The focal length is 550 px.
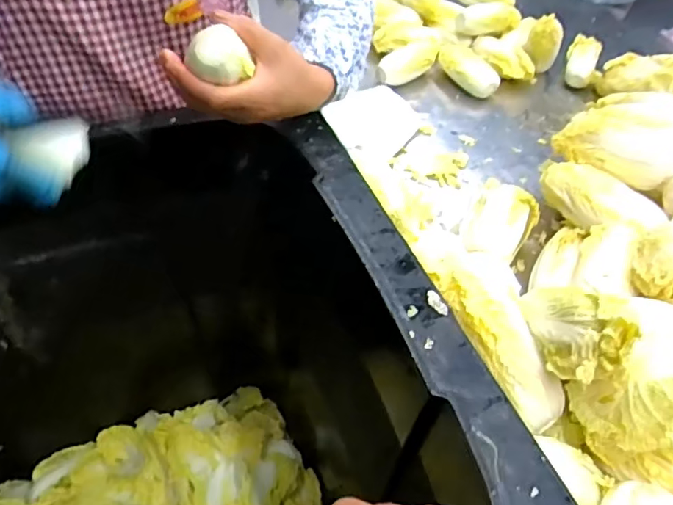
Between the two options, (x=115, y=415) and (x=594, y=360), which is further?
(x=115, y=415)

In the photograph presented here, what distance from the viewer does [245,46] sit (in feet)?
1.47

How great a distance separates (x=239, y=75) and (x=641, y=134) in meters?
0.46

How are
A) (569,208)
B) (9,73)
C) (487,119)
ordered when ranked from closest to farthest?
(9,73), (569,208), (487,119)

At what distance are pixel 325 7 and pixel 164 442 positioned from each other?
0.66 meters

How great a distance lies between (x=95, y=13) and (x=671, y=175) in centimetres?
63.7

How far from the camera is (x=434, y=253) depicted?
0.56 m

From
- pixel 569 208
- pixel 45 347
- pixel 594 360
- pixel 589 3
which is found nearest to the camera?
pixel 594 360

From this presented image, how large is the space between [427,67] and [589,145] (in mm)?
329

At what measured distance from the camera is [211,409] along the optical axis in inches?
37.69

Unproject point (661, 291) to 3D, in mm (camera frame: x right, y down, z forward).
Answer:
(290, 34, 487)

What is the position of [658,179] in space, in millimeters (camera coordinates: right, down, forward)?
(376, -85, 637)

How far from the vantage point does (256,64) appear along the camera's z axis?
1.517 ft

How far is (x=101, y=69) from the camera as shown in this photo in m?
0.54

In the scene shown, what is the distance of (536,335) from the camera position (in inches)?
18.98

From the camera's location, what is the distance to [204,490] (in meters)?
0.81

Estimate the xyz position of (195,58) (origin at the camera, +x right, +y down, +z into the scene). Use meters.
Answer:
(-0.109, -0.149, 0.420)

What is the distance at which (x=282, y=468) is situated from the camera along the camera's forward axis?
2.722 feet

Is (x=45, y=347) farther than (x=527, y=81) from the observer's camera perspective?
No

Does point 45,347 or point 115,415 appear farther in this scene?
point 115,415

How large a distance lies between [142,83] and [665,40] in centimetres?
91.1

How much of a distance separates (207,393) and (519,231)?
611 mm

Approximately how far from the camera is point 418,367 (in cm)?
40.5
